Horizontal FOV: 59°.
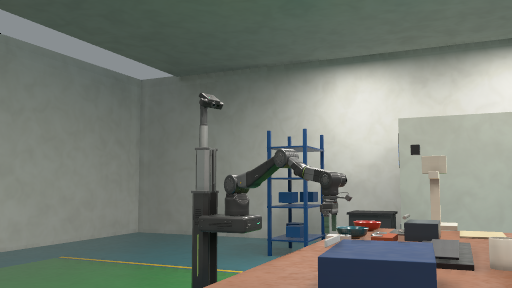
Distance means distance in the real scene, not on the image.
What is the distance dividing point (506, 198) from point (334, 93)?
357.6cm

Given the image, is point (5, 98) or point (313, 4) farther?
point (5, 98)

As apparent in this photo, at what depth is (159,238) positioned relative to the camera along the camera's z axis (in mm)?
8965

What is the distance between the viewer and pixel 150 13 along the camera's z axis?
637.1cm

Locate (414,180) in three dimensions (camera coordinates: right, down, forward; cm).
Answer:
(225.4, 51.9, 650.2)

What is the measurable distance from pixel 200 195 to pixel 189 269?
3.24 metres

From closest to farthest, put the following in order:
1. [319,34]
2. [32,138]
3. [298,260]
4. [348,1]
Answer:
[298,260]
[348,1]
[319,34]
[32,138]

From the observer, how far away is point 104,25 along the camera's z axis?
269.43 inches

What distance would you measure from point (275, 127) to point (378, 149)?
2.04 m

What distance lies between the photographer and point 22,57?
7633 millimetres

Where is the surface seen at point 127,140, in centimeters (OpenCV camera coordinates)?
(-280.4, -7.6, 997.7)

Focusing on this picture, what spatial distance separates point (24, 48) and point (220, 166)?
417.3cm

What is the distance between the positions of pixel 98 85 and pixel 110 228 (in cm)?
292.7

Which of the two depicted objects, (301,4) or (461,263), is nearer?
(461,263)

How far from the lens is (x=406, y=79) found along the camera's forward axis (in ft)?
26.55

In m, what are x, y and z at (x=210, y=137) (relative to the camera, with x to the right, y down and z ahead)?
(-0.957, -0.137, 9.618)

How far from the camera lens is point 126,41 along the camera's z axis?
760.4 cm

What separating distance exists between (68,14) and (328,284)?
21.160ft

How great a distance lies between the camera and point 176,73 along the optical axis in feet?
32.08

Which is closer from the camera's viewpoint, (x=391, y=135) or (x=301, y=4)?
(x=301, y=4)

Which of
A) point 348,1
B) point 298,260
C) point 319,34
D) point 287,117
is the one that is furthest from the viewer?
point 287,117

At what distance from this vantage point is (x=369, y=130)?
8.28 metres

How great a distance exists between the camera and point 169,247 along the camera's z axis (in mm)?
7654
